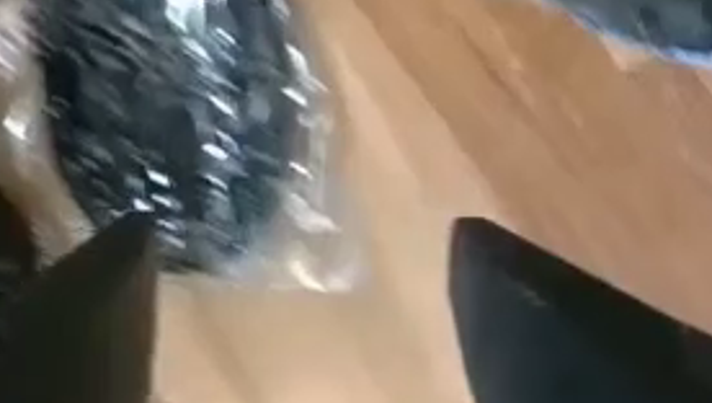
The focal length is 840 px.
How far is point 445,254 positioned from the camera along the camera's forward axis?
0.619 ft

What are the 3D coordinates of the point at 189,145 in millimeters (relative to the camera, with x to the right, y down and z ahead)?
(-41, -13, 200)

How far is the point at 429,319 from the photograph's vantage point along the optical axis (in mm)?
195

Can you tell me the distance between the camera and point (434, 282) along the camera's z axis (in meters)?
0.191

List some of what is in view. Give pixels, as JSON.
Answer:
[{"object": "clear bag", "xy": [171, 63]}]

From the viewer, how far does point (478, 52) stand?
0.569 ft

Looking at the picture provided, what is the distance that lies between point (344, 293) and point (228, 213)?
0.110 ft

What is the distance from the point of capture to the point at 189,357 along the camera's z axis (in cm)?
22.7

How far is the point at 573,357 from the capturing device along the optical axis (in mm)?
79

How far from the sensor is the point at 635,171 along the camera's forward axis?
168mm

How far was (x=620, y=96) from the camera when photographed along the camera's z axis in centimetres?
16.5

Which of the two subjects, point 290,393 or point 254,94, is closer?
point 254,94

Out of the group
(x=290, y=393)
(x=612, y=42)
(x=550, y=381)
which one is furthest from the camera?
(x=290, y=393)

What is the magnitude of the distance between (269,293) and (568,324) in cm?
13.8

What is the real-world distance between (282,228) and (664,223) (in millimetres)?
83

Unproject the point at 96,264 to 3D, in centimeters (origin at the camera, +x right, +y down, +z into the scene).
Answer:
(-2.7, 0.7, 8.6)

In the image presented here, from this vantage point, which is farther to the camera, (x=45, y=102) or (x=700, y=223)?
(x=45, y=102)

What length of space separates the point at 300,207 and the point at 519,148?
0.176 ft
